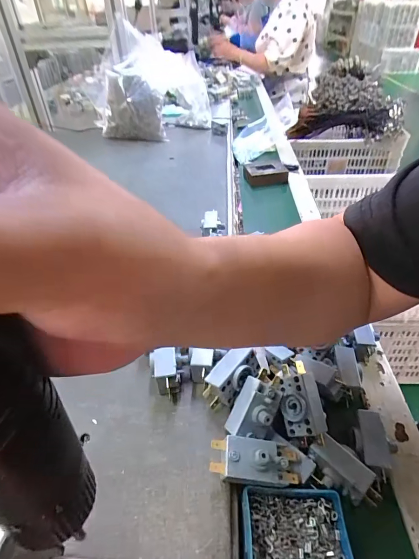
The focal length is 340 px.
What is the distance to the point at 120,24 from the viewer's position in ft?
2.381

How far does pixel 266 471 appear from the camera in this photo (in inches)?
9.50

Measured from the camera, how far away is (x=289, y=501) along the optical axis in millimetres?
254

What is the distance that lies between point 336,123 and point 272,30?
1.935ft

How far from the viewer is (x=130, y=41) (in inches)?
30.23

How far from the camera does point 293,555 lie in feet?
0.776

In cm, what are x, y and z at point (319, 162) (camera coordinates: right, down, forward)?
(43.0, -45.7, 133.4)

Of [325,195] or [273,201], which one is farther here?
[325,195]

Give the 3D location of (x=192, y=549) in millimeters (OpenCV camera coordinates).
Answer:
(-11, 175, 221)

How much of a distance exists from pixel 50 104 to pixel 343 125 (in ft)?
3.434

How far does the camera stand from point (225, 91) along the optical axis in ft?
3.868

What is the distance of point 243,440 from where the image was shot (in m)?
0.253

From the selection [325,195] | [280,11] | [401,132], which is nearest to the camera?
[325,195]

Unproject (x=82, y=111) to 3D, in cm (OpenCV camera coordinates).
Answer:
(-40.0, -52.7, 107.3)

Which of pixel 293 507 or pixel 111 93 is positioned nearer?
pixel 293 507

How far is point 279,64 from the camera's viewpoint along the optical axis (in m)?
1.472

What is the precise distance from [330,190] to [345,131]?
0.410 metres

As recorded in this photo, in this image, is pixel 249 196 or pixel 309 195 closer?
pixel 249 196

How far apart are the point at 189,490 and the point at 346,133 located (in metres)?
1.383

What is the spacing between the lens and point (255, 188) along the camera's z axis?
681 millimetres

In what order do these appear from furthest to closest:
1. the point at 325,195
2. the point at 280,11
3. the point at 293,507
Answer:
the point at 280,11, the point at 325,195, the point at 293,507

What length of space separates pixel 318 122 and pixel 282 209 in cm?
74.2

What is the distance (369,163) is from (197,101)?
78.8 cm
